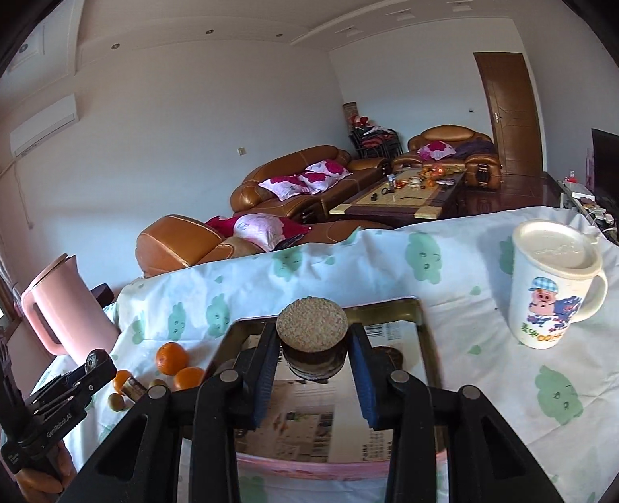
### Guess how far the surface at (397, 141) is from the lens. (in feet) Tell me briefly.
Estimated at 12.4 feet.

### Who is nearer to the camera, the surface at (214, 99) or the surface at (351, 450)? Tell me briefly.
The closer one is the surface at (351, 450).

### How far off is the surface at (260, 128) from whoever took this picture, in feet? Tell me briefly.
Depth: 9.5 feet.

### In this picture, how far from the camera is the surface at (331, 143), in feet? Tell me briefly.
Close to 12.7 feet.

### Depth check: is the surface at (490, 262) in front of the surface at (455, 448) from the camera's point of view? True or false?
False.

### Measure how far the surface at (490, 262) and the surface at (397, 141) are from each other. (in feet) Tell me briefly.
Around 13.9 feet, point to point.

